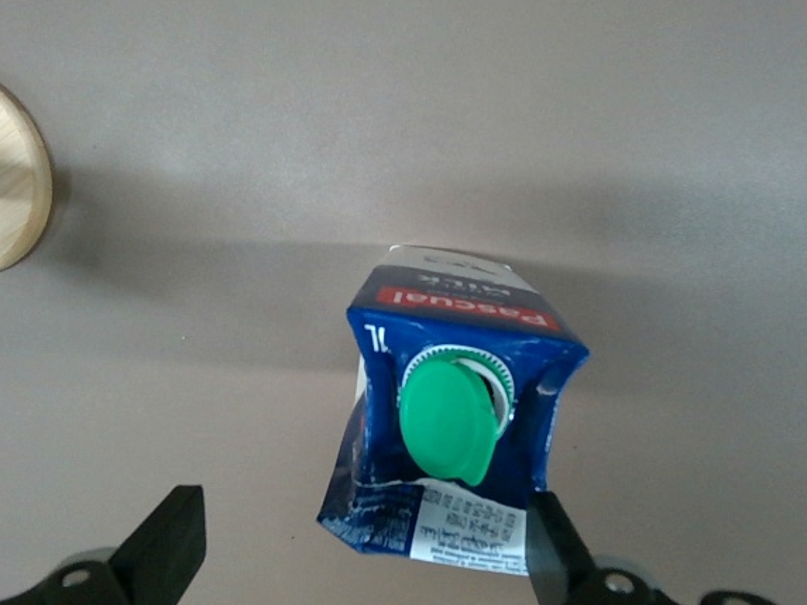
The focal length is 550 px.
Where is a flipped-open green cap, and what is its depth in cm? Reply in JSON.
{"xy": [450, 423], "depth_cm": 14.0}
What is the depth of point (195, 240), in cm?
34.7
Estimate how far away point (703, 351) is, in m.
0.35
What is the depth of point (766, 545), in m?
0.37
